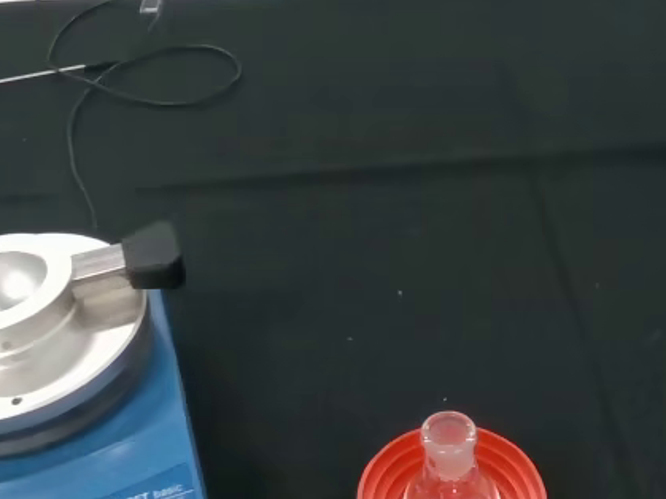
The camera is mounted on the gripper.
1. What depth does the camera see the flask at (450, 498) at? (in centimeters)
47.0
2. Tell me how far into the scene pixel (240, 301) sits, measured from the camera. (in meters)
0.671
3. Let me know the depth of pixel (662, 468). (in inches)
21.5
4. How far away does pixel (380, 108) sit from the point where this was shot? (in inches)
33.0
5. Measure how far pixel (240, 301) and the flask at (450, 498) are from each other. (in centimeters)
24.9
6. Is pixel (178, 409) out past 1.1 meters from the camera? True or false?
false
